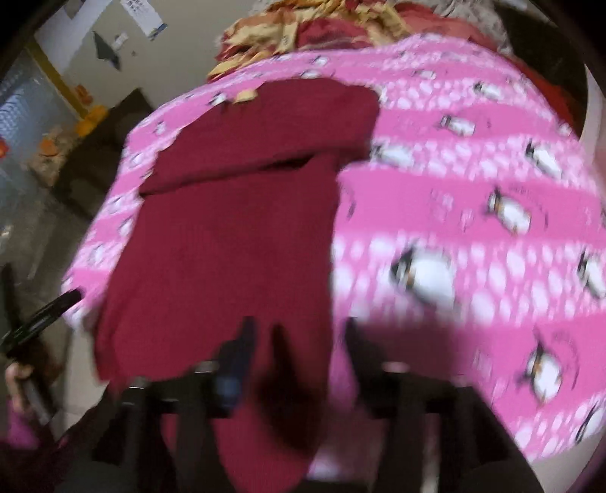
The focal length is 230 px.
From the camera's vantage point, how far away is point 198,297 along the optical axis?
19.3 cm

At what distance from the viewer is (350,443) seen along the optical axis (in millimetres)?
111

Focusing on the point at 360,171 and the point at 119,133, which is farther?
the point at 119,133

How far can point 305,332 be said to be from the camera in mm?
148

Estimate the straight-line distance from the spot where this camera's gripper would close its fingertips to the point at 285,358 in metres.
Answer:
0.031

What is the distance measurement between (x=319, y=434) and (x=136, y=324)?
19.6cm

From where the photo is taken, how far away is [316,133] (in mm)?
220

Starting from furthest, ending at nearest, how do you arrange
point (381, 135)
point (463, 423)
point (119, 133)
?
point (119, 133), point (381, 135), point (463, 423)

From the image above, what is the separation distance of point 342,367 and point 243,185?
21.9 cm

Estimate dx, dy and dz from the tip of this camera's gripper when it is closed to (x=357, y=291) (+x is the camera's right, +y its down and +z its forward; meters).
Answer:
(0.039, -0.016, 0.027)

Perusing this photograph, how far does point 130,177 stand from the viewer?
448 mm

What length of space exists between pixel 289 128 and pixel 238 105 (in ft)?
0.539

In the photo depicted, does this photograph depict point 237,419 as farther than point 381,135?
No

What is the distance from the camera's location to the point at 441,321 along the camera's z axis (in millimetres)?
129

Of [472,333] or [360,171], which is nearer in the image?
[472,333]

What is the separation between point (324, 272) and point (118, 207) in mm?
514

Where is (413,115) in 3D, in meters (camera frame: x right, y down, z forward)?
(0.150, -0.190, 0.234)

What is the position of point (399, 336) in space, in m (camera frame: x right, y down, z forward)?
(0.064, 0.048, 0.133)

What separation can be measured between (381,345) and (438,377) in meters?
0.044

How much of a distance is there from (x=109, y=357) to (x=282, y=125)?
1.114ft

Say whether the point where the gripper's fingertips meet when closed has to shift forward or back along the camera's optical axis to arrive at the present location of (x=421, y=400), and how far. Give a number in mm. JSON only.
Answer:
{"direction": "back", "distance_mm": 73}

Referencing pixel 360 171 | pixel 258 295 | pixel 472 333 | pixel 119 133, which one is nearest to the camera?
pixel 472 333

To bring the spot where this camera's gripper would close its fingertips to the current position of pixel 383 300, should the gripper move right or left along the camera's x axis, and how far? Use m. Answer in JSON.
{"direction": "right", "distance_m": 0.055}

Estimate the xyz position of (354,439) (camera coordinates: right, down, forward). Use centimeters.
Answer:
(3.5, 11.1, 11.2)

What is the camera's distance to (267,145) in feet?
0.837

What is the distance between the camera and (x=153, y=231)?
29.1cm

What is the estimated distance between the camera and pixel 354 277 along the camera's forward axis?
0.161 metres
